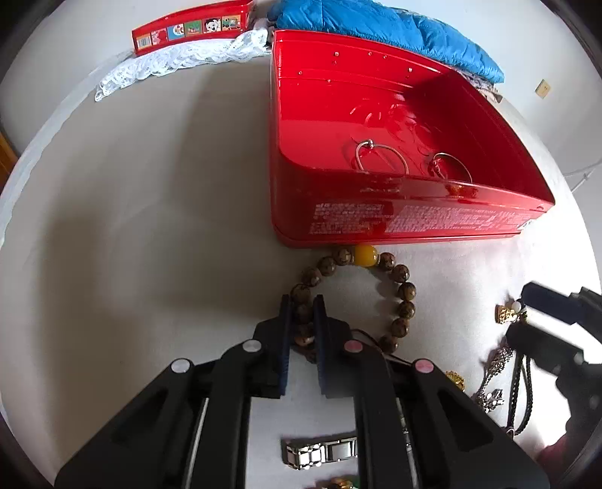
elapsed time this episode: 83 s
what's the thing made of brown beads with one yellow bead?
It's a beaded bracelet.
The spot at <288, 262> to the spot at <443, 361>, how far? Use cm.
12.1cm
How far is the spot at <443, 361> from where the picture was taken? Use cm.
11.7cm
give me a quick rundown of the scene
A black gripper is reaching over a round, light-coloured tabletop toward a brown beaded bracelet. Behind it is an open red tin with two metal hoops inside, and other jewelry is scattered to the right and near the bottom. A red printed item and a puffy blue item sit at the back.
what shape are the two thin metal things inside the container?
Open rings, like hoops
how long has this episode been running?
It's been running for 83 s.
